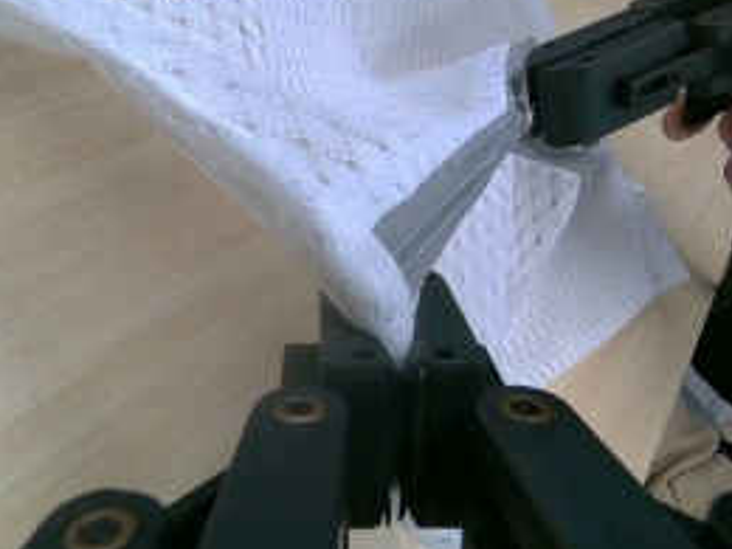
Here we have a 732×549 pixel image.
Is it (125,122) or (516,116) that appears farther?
(516,116)

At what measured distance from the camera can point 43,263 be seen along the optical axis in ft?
0.415

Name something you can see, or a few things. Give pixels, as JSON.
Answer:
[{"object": "mesh bag", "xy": [285, 63]}]

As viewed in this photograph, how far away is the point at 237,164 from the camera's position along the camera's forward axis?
0.313ft

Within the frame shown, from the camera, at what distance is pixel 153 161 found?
0.500 feet

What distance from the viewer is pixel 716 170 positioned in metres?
0.435

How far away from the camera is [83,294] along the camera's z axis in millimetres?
130

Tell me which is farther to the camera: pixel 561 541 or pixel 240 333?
pixel 240 333

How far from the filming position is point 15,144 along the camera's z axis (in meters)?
0.131

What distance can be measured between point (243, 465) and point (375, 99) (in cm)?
16.3

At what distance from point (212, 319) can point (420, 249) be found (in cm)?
6.7

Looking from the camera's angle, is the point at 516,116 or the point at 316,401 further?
the point at 516,116

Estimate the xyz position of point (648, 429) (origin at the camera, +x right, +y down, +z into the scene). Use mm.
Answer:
(117, 64, 263)

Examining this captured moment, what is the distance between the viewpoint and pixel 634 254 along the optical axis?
0.301 meters

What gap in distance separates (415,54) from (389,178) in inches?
5.68

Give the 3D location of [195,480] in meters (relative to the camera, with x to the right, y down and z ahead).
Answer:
(-0.038, 0.045, 0.132)

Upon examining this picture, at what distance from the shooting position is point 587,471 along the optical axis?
62 millimetres

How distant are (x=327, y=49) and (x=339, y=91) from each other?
16 millimetres
